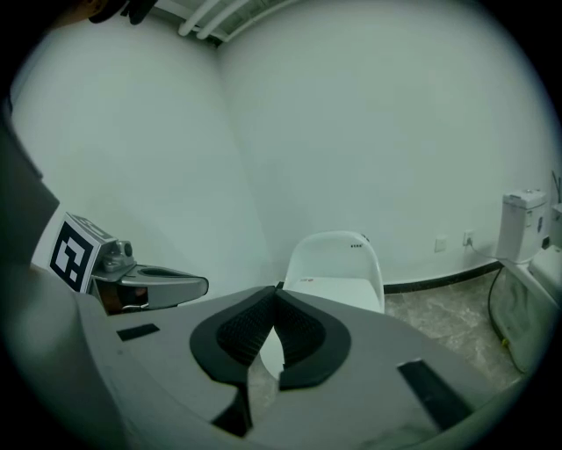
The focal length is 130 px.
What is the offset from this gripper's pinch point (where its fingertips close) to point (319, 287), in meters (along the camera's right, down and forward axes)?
(0.158, 0.194, 0.359)

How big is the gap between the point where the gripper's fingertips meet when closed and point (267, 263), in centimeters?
97.9

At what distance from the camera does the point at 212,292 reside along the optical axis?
59.7cm

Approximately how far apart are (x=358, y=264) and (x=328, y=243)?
0.487 feet

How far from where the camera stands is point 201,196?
0.623m

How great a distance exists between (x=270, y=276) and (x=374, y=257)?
0.816 metres

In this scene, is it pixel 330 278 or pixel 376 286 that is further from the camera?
pixel 330 278

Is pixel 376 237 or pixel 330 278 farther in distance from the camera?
pixel 376 237

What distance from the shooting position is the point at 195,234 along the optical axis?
574 mm

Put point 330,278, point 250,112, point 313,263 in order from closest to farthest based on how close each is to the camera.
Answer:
point 330,278
point 313,263
point 250,112

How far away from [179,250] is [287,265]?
2.522ft

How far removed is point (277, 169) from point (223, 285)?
2.591 feet

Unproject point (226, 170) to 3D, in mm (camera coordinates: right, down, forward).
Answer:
(-341, -340, 790)

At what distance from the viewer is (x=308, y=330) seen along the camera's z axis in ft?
0.205

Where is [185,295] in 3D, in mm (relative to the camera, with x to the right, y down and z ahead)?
(-107, 83, 121)

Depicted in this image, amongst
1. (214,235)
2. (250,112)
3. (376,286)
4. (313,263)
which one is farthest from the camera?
(250,112)

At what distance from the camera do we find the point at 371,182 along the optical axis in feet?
2.010

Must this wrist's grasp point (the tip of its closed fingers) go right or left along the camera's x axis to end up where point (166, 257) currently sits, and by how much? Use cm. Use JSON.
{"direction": "left", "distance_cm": 46.1}

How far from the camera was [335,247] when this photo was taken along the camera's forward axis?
0.523 metres

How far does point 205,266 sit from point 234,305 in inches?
25.67

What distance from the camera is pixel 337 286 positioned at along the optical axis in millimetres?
441

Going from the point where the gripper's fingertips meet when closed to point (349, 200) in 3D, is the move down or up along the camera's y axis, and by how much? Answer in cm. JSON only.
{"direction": "up", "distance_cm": 18.2}

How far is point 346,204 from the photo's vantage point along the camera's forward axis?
0.712 metres

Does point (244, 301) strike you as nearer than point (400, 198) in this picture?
Yes

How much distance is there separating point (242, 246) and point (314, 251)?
0.485 m

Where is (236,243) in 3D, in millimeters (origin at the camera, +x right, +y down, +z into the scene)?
(-269, 123, 799)

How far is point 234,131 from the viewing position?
90.9 centimetres
